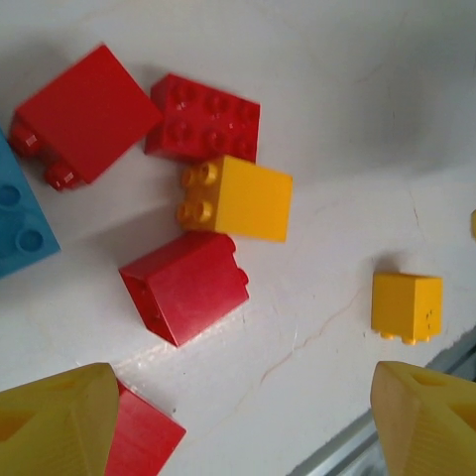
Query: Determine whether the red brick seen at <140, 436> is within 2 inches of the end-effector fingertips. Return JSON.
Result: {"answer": false}
